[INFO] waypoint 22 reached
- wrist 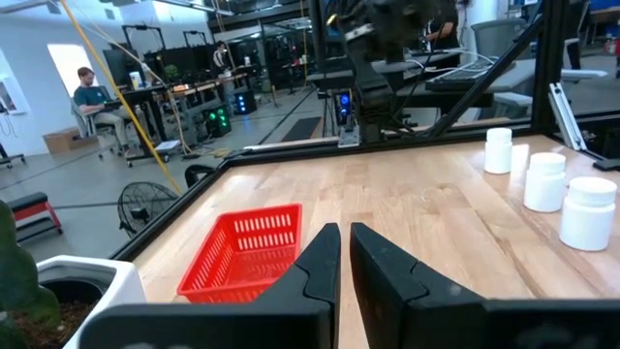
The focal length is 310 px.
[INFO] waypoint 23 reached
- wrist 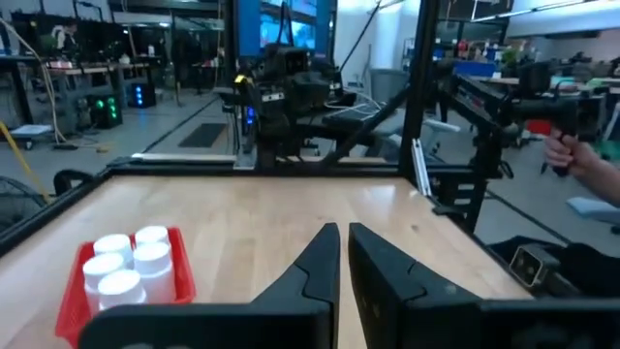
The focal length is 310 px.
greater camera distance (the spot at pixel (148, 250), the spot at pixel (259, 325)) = spot at pixel (148, 250)
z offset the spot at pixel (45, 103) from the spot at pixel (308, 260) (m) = 3.59
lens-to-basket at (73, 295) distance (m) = 0.30
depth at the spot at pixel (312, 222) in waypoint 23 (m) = 0.57
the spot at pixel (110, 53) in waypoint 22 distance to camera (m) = 3.77
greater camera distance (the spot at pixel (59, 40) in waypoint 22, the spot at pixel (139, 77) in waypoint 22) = spot at pixel (59, 40) in waypoint 22
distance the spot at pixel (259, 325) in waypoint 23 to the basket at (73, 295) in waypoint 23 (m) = 0.36
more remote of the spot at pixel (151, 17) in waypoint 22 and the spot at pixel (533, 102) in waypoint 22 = spot at pixel (151, 17) in waypoint 22
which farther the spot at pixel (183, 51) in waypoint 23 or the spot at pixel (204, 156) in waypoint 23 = spot at pixel (183, 51) in waypoint 23
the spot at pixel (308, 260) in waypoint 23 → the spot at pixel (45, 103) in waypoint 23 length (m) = 4.87
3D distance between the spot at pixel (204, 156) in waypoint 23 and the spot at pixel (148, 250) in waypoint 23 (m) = 0.55
